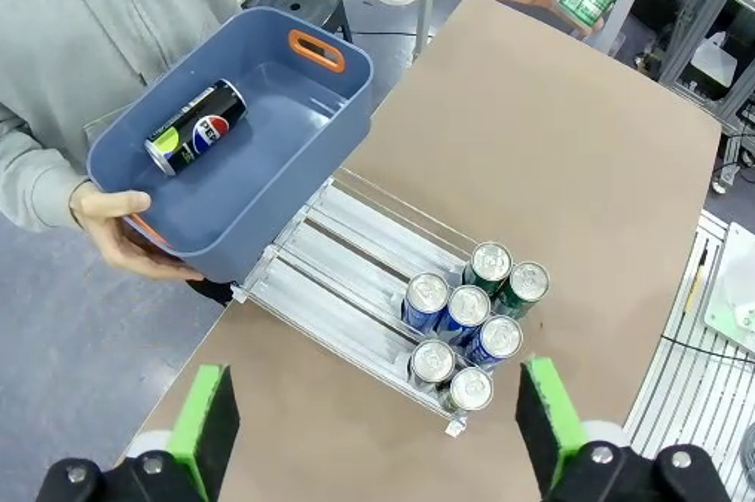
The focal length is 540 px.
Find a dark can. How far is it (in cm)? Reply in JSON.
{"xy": [216, 112], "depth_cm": 55.5}
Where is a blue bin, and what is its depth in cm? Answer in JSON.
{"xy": [302, 79], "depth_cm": 62.8}
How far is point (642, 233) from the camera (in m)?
0.824
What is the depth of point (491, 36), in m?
0.996
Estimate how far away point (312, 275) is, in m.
0.781
